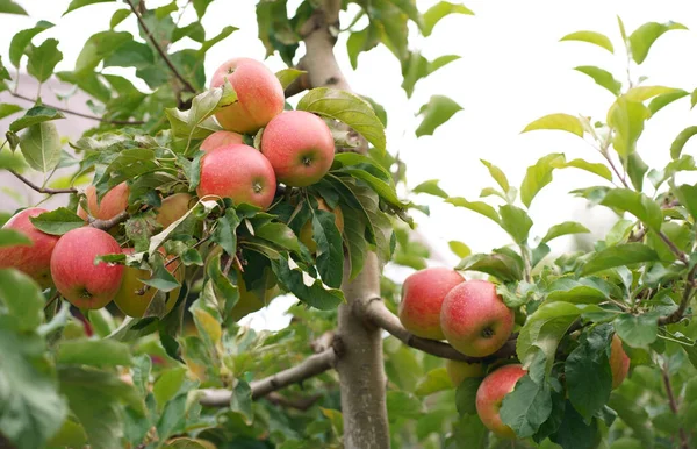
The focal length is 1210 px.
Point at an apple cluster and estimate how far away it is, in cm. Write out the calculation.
Pixel: (475, 335)
Endpoints: (403, 284), (617, 386)
Span in the image = sqrt((617 - 403)**2 + (386 - 284)**2) = 237 px
Actual span ~ 23.7 cm
Distance from the camera = focal length * actual span / span in the image = 1210 * 23.7 / 237 = 121.0 cm
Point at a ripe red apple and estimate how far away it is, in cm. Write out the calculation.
Pixel: (84, 268)
Endpoints: (78, 228), (93, 307)
Span in the image = sqrt((93 - 78)**2 + (307 - 228)**2) = 80 px
Actual span ~ 6.8 cm
Distance from the camera = focal length * actual span / span in the image = 1210 * 6.8 / 80 = 102.8 cm
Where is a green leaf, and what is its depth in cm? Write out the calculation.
Pixel: (345, 112)
Endpoints: (308, 92), (383, 133)
Span in the image = sqrt((383 - 308)**2 + (133 - 92)**2) = 85 px
Actual span ~ 8.0 cm
Distance from the camera = focal length * actual span / span in the image = 1210 * 8.0 / 85 = 113.9 cm
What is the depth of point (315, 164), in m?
1.092
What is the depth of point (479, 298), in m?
1.204
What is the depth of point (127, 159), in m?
1.046
